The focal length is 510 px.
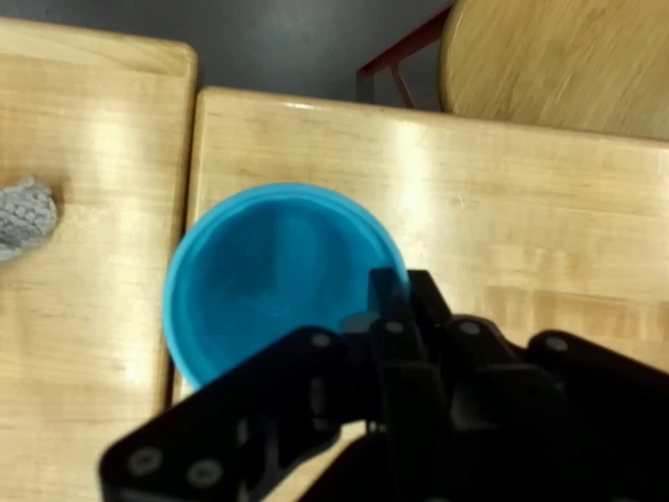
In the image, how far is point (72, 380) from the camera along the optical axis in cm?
29.7

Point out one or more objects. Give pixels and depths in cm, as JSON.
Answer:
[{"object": "bright blue cup", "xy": [277, 272], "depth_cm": 21.7}]

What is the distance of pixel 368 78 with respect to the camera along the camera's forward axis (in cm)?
122.5

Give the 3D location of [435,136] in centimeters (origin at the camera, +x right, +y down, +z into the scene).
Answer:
(6.0, -6.8, 30.6)

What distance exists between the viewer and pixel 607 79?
642mm

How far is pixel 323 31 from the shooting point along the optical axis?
4.163 ft

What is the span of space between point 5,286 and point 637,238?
379 mm

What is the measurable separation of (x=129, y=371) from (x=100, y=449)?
0.170 feet

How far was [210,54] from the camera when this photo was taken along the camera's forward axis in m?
1.240

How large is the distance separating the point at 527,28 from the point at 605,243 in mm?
402

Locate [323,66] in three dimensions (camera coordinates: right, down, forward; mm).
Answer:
(-28, -462, 1276)

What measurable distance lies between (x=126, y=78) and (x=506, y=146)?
0.222 meters

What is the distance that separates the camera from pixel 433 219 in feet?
1.020

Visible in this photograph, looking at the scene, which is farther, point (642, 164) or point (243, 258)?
point (642, 164)

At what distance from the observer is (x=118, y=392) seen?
0.990 ft

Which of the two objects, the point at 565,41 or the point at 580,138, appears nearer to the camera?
the point at 580,138

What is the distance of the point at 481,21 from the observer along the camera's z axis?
615mm

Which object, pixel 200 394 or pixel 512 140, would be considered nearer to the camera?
pixel 200 394
